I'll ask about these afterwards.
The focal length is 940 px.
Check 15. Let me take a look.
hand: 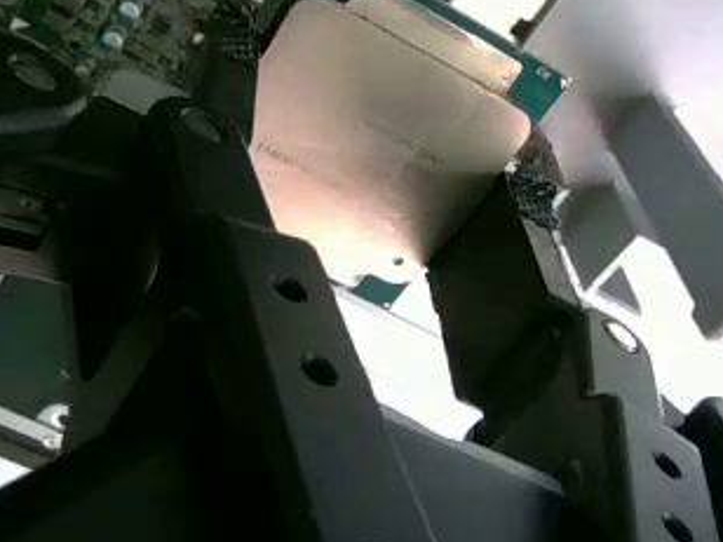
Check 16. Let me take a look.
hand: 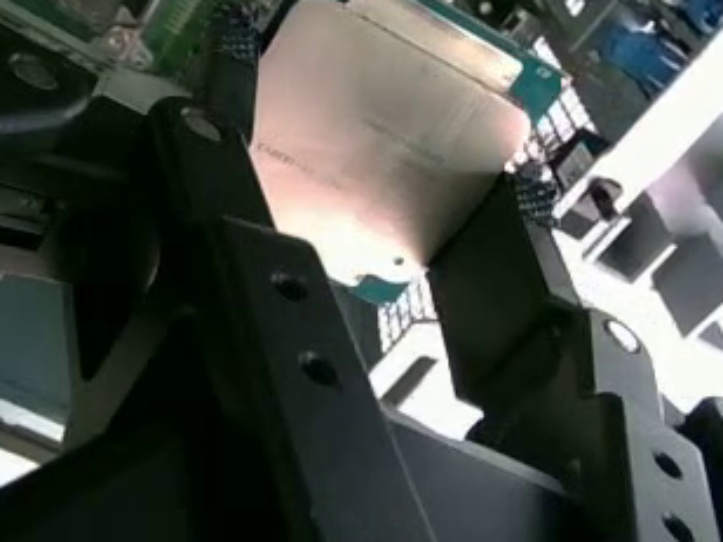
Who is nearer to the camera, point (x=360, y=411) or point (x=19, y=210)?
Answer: Point (x=360, y=411).
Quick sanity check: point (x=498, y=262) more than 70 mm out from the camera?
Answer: Yes.
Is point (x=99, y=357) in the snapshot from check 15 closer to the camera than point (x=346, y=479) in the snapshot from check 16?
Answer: No.
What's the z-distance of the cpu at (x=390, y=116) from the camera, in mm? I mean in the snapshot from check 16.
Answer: Around 143 mm.
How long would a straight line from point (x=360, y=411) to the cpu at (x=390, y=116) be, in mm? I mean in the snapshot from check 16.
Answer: Around 74 mm.
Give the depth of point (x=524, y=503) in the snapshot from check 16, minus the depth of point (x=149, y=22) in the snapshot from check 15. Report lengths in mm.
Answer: -274 mm.
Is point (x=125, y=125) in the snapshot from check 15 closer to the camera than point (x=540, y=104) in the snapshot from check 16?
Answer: Yes.
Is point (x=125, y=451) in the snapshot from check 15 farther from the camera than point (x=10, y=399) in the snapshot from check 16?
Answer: No.
